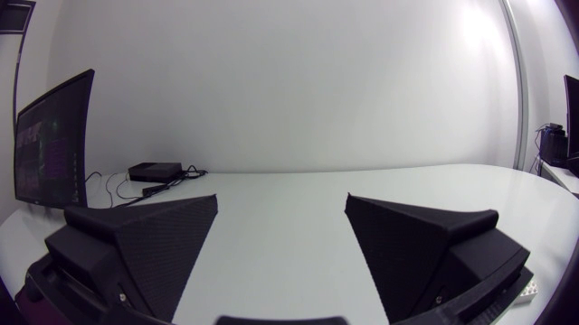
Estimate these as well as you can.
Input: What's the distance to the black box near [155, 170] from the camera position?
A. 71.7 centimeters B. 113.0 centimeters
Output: A
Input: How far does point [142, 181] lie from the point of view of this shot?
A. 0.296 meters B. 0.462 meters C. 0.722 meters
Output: C
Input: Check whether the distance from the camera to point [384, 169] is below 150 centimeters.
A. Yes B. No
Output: A
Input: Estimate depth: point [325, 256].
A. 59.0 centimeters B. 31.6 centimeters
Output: B
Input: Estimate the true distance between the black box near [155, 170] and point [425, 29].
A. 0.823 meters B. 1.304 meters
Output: B
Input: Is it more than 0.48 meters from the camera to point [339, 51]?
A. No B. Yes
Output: B
